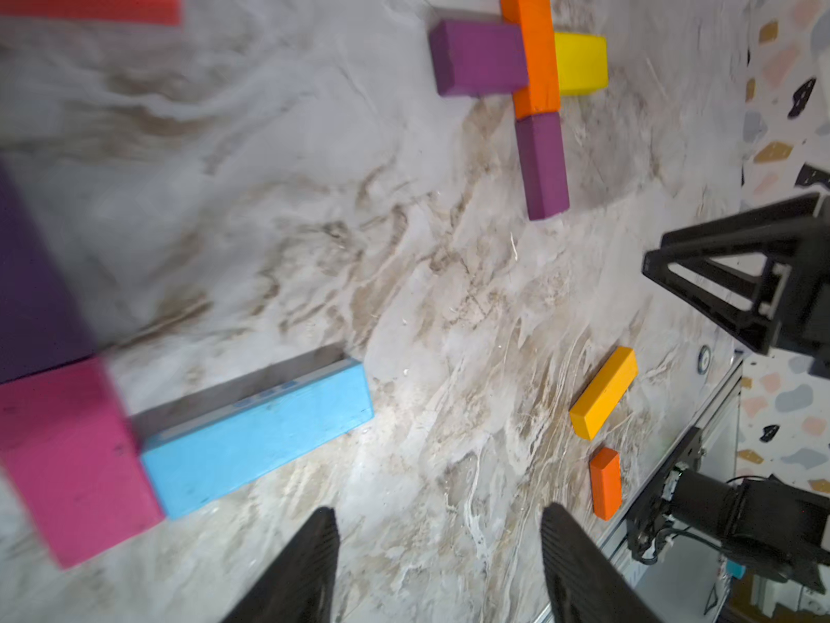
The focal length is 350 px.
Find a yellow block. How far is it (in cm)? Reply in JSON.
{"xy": [593, 407], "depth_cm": 30.0}
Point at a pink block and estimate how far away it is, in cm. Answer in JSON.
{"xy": [50, 418], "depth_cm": 10.6}
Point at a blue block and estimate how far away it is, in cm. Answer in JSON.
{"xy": [209, 455], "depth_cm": 13.4}
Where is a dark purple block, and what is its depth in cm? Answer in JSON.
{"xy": [479, 55], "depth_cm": 18.6}
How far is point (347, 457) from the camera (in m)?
0.18
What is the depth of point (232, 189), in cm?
14.0
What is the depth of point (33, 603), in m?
0.12
